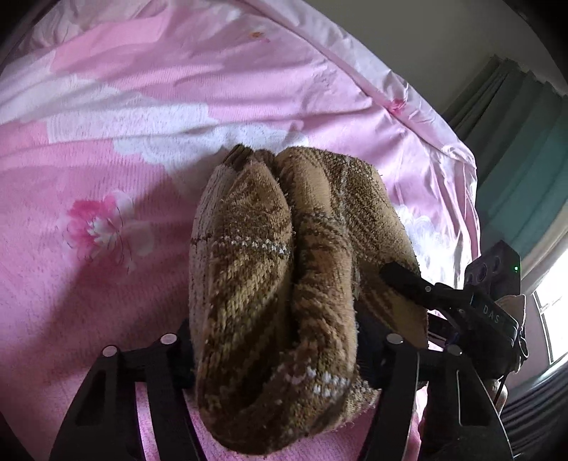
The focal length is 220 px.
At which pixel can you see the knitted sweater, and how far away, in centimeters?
[255,269], 8.2 centimeters

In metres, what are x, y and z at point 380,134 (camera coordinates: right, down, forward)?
(0.185, -0.198, 0.345)

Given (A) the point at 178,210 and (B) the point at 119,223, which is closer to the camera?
(B) the point at 119,223

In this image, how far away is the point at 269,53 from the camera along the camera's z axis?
0.26 metres

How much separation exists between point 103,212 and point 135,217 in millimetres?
26

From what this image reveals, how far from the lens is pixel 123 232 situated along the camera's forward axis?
116mm

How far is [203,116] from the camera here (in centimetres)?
19.7

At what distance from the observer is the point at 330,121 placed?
0.937ft

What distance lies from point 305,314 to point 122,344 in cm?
9.1

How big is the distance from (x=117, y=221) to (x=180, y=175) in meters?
0.07

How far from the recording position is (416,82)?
1.44m

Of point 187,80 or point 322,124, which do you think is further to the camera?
point 322,124

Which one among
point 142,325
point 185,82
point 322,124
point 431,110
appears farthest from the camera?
point 431,110

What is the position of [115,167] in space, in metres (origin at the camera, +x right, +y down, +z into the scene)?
(-0.131, -0.058, 0.130)

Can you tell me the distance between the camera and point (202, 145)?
0.594 feet

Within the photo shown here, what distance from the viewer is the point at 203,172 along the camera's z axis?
0.582 feet

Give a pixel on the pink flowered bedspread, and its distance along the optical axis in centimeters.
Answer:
[106,177], 12.2 centimeters

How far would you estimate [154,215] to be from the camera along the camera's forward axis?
0.14 m

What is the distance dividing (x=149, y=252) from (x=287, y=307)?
0.10 m
